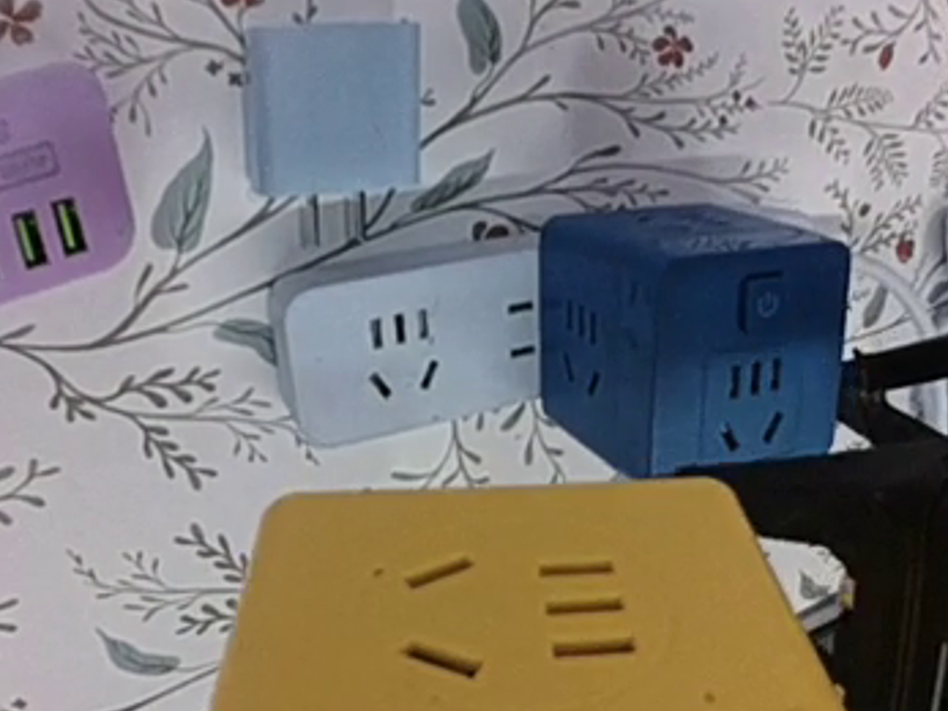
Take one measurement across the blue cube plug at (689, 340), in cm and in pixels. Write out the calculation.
Actual size ≈ 7.8 cm
Edges: (542, 340), (842, 340)
Apparent size = 842 - 542 = 300 px
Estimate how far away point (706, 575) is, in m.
0.095
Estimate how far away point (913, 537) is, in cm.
12.1
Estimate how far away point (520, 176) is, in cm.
26.9
